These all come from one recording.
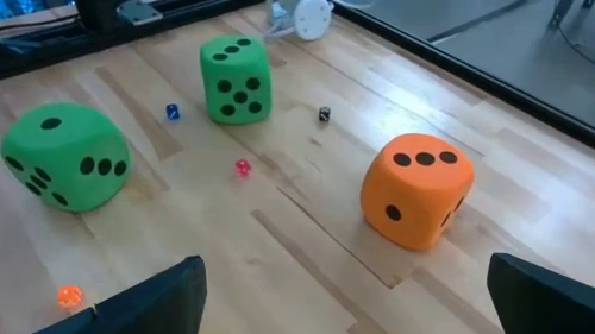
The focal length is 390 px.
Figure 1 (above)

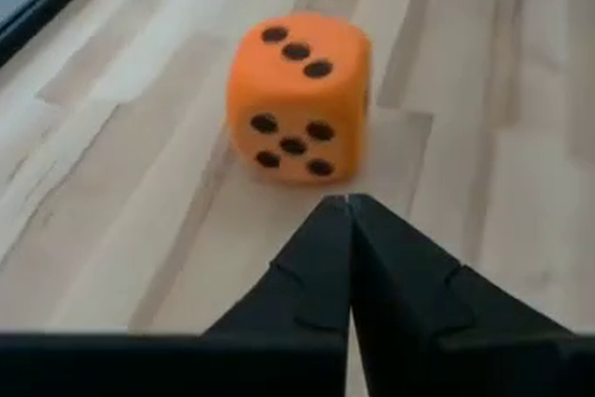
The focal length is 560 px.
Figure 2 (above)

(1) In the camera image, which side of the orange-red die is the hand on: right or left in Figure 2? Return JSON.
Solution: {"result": "right"}
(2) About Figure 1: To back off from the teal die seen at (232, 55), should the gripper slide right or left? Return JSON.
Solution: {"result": "right"}
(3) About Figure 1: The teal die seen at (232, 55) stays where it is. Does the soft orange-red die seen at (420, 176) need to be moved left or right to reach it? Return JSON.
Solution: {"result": "left"}
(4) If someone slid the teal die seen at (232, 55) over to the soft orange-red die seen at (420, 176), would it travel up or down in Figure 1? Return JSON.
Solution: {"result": "down"}
